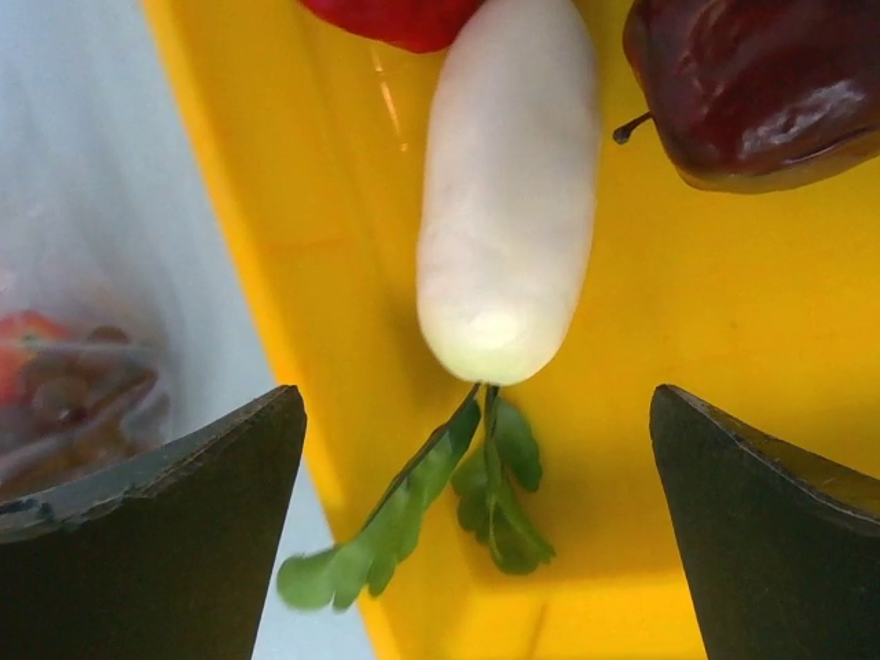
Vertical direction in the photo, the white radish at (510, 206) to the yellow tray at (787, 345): down.
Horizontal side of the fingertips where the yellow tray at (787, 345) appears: right
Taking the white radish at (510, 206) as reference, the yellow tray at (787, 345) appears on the right side in the photo.
